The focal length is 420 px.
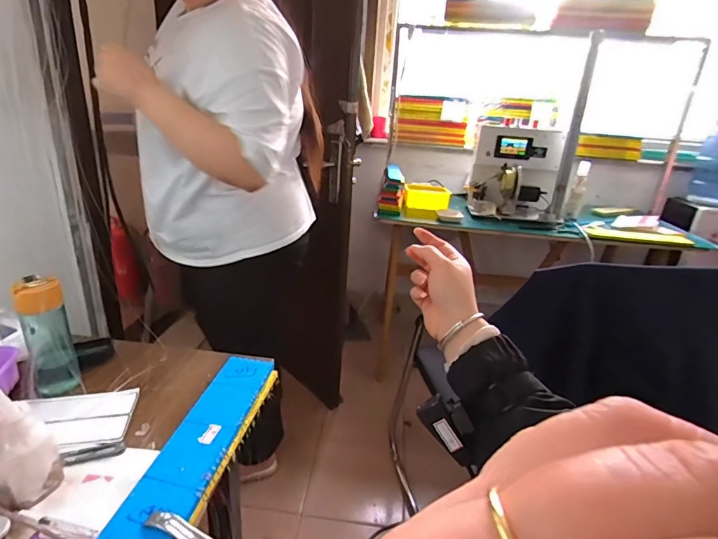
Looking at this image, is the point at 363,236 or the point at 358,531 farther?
the point at 363,236

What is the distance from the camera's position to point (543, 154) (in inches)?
63.08

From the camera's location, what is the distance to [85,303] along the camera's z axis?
3.672 feet

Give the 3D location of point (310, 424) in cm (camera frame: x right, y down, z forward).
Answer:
(-18.3, 58.4, 159.4)

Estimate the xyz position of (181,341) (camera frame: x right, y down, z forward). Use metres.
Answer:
(-0.937, 0.378, 2.214)

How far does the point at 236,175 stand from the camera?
778mm

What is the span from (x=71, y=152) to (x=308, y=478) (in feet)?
3.819

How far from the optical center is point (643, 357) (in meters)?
0.718

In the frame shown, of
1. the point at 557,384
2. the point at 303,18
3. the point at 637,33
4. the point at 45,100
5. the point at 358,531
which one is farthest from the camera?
the point at 637,33

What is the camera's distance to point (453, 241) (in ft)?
6.123

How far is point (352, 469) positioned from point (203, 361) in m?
0.945

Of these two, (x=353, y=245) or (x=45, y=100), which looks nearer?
(x=45, y=100)

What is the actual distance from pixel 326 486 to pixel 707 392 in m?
1.105

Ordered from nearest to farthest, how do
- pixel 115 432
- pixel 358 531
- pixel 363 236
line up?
pixel 115 432 < pixel 358 531 < pixel 363 236

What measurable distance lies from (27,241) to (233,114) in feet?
1.911

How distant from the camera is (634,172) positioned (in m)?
1.806

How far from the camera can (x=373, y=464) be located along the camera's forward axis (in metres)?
1.549

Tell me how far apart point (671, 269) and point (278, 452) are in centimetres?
120.7

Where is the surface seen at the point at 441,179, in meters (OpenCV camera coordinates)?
(0.424, -0.466, 2.193)

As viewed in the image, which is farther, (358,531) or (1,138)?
(358,531)

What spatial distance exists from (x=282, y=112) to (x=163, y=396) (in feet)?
1.786

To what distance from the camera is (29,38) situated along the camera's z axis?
2.830 feet

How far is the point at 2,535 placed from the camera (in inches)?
18.00
